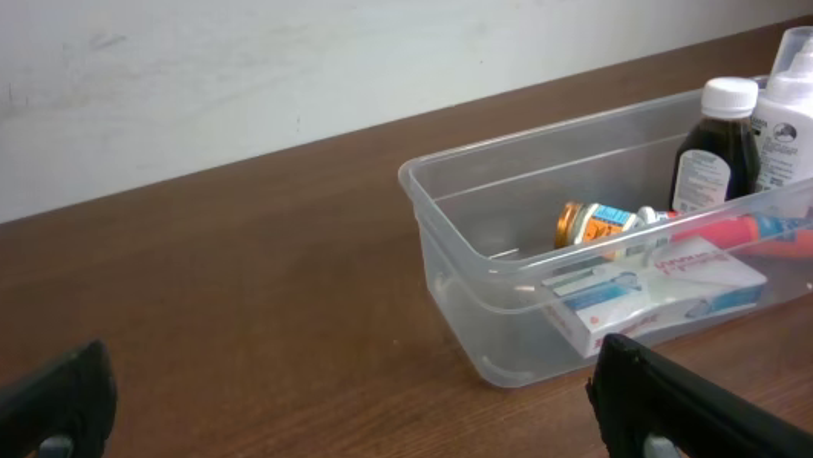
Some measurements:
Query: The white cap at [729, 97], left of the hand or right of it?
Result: right
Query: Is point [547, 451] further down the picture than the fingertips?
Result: yes
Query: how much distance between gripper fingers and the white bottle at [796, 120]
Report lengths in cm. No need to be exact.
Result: 38 cm
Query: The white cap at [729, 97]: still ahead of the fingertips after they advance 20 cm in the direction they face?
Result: yes
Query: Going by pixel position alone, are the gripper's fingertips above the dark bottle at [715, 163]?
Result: no
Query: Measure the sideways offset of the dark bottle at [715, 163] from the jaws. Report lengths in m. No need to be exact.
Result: 0.26 m right
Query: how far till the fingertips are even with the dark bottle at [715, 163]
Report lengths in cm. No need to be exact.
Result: 25 cm
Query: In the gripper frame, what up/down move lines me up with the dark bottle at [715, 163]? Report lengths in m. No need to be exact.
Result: 0.07 m down
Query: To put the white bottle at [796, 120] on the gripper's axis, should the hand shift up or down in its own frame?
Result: down
